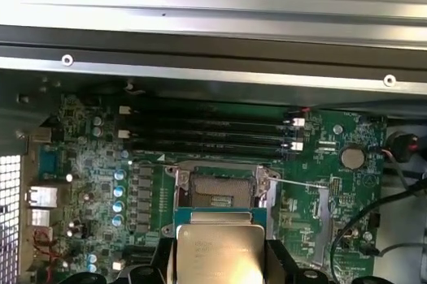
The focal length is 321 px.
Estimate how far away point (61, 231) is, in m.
0.292
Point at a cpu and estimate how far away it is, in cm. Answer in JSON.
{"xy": [219, 262], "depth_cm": 14.1}
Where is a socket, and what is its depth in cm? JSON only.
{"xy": [219, 191], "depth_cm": 28.7}
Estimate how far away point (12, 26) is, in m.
0.136
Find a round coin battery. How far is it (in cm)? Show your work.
Location: (353, 157)
Edge pixels: (340, 153), (365, 159)
Apparent size = √((365 − 340)² + (159 − 153)²) = 26 px
Physical size ≈ 2.3 cm
Distance = focal length × physical size / apparent size = 321 × 2.3 / 26 = 28.4 cm
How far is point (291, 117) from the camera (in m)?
0.275
